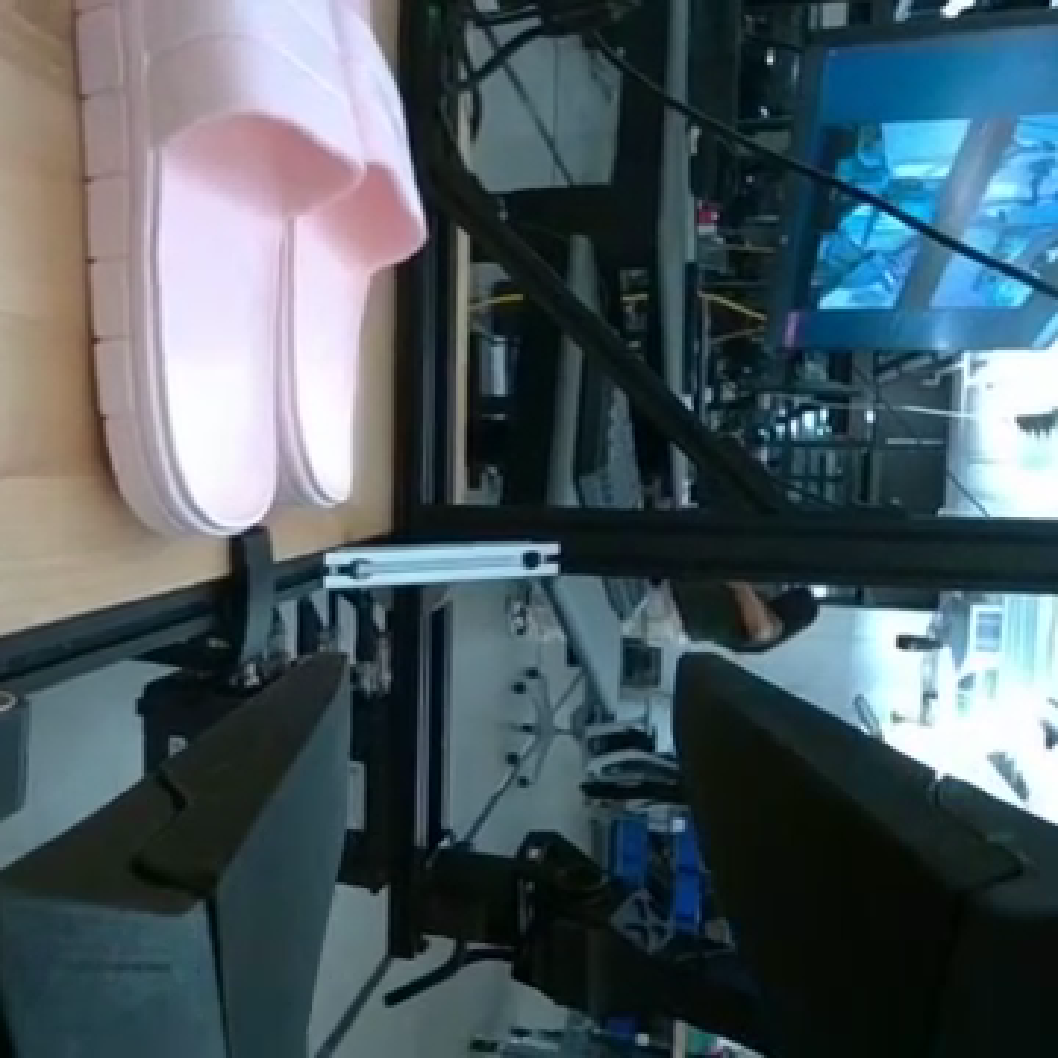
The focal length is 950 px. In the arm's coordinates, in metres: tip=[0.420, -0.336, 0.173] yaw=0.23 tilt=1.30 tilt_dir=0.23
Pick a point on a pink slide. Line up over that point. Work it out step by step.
Pink slide: pixel (354, 236)
Spot straight below the gripper: left of the image
Error right in the image ≈ 0.315 m
Error up in the image ≈ 0.037 m
Image right, in the arm's axes = (cos(yaw), sin(yaw)) = (cos(0.23), sin(0.23)) = (0.974, 0.228)
Image up, in the arm's axes = (-sin(yaw), cos(yaw)) = (-0.228, 0.974)
Move = error right × image right + error up × image up = 0.315 × (0.974, 0.228) + 0.037 × (-0.228, 0.974) = (0.298, 0.108) m
Target = tip + move = (0.420, -0.336) + (0.298, 0.108) = (0.718, -0.228) m
Distance to move = √(0.298² + 0.108²) = 0.317 m
Already lined up (within 0.02 m)? 0.317 ≥ 0.02, so no
